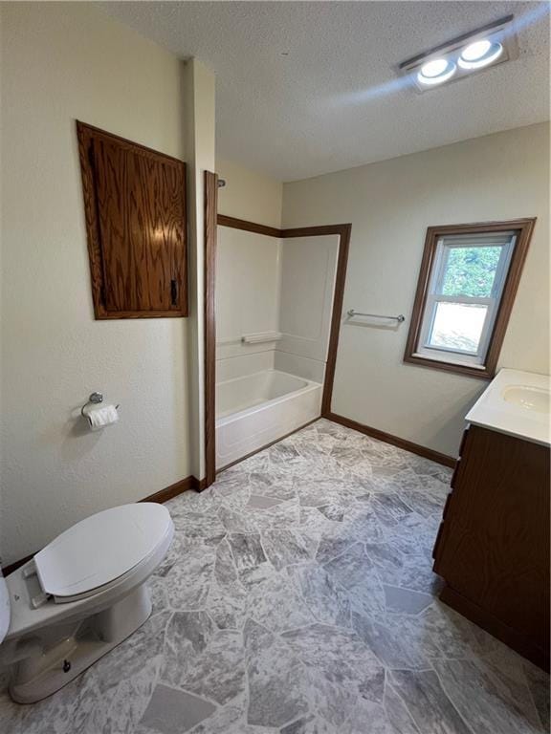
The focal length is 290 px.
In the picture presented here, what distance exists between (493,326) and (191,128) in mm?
2254

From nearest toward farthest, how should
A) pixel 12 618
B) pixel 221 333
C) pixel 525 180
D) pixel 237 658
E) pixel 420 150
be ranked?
pixel 12 618
pixel 237 658
pixel 525 180
pixel 420 150
pixel 221 333

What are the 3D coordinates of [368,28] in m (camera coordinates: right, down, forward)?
(0.37, -1.36, 1.16)

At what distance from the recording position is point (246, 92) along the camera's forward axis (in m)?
1.59

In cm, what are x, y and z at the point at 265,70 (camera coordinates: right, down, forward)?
(-5, -146, 143)

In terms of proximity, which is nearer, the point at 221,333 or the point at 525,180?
the point at 525,180

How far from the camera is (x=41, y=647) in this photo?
100 cm

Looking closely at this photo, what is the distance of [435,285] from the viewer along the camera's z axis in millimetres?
2297

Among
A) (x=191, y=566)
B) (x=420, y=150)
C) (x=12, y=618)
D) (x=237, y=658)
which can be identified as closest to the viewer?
(x=12, y=618)

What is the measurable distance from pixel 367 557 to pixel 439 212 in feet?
7.75

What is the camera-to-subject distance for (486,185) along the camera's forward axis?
1.94 m

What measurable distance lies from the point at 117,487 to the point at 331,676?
1292mm

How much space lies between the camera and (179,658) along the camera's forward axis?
109cm

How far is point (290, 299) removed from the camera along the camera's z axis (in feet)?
10.4

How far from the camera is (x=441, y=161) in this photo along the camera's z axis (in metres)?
2.08

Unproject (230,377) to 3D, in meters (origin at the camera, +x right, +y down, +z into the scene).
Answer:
(-0.48, 0.11, 3.04)

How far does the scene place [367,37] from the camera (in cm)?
121

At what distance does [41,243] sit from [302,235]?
2320 millimetres

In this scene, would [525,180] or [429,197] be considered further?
[429,197]

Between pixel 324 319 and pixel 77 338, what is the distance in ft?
7.07

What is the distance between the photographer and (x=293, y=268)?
309 cm

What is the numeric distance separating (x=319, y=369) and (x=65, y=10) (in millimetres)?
2684

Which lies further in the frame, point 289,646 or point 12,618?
point 289,646
